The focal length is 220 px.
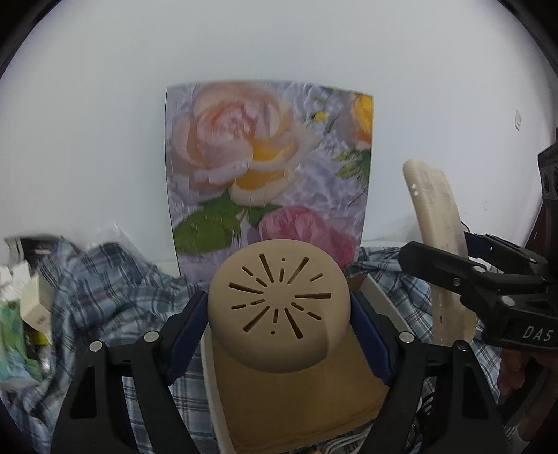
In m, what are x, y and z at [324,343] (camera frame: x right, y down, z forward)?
(0.021, 0.050, 0.089)

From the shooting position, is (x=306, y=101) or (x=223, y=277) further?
(x=306, y=101)

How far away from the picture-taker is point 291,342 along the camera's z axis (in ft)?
0.29

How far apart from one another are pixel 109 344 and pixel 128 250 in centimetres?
15.3

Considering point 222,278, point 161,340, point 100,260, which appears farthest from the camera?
point 100,260

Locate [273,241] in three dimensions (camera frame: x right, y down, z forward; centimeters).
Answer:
(-0.3, 0.4, 12.5)

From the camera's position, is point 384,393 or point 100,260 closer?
point 384,393

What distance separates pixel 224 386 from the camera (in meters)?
0.19

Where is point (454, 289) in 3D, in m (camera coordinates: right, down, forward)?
(0.082, 0.025, 0.072)

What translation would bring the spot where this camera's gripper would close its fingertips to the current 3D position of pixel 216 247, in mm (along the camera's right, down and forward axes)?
(-90, -16, 170)

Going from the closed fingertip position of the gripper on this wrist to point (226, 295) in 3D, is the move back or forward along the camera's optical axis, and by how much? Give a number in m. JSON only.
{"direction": "back", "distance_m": 0.027}

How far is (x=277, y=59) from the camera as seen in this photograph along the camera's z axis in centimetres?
22.2

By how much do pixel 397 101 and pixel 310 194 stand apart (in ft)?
0.82

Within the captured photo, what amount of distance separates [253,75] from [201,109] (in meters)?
0.08

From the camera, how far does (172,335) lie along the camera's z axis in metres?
0.07

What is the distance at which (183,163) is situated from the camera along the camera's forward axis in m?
0.25

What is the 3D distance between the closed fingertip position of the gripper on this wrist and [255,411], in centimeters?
15.5

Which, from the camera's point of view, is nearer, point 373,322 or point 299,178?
point 373,322

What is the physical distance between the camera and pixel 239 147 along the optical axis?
25.4 centimetres

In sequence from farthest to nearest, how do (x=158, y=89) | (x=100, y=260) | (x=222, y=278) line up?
1. (x=100, y=260)
2. (x=158, y=89)
3. (x=222, y=278)

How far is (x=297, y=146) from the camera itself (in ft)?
0.87

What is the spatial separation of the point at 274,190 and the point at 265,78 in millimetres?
163

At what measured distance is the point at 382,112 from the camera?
0.29m

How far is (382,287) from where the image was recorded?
0.31m

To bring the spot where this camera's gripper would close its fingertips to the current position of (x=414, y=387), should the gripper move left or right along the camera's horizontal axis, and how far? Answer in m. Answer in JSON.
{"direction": "right", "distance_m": 0.043}

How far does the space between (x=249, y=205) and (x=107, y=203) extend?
246 millimetres

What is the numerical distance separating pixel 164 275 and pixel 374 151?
41.2 cm
